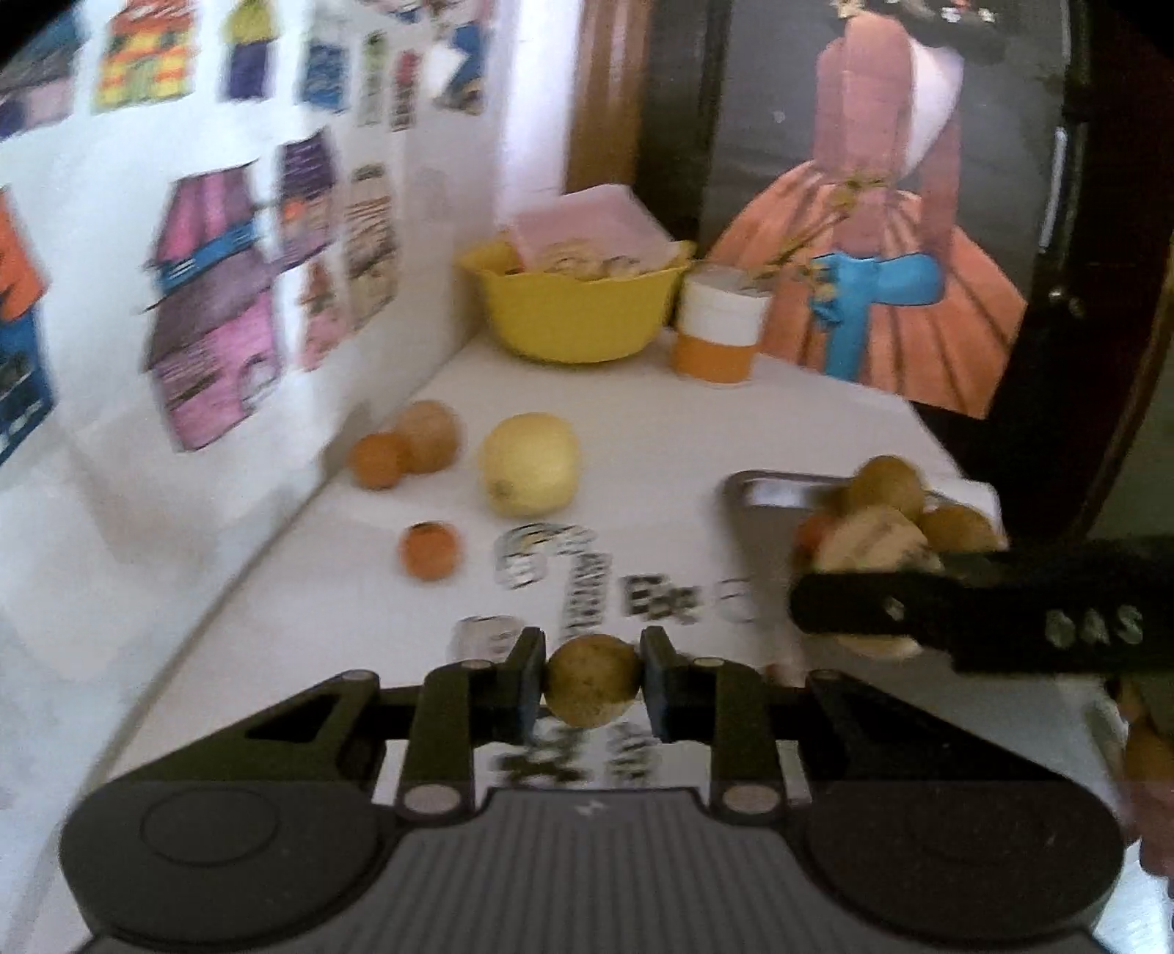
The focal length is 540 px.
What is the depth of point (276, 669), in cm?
19.4
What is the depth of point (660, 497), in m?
0.33
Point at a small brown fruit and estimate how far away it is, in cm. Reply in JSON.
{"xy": [593, 680], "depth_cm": 13.8}
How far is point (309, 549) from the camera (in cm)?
25.6
